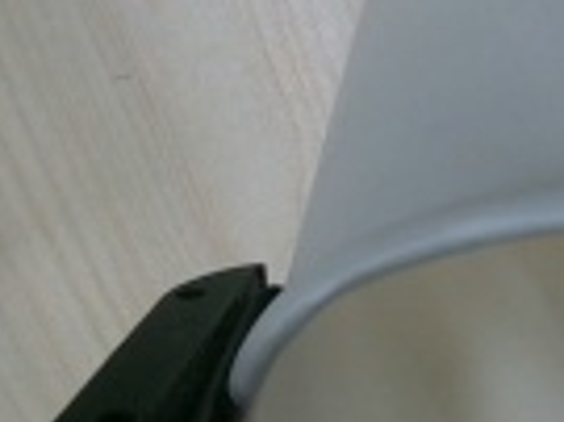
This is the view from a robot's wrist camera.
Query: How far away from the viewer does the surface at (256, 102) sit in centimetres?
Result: 20.8 centimetres.
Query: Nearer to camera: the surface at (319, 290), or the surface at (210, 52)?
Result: The surface at (319, 290).
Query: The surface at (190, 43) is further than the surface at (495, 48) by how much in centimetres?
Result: 14.0 centimetres.
